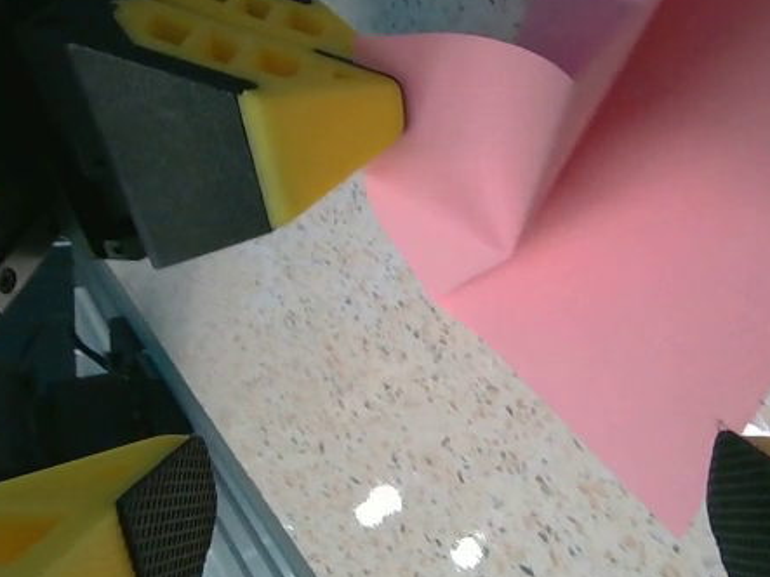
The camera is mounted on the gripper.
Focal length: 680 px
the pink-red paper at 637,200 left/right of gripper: Right
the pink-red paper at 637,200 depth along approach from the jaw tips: 72 mm
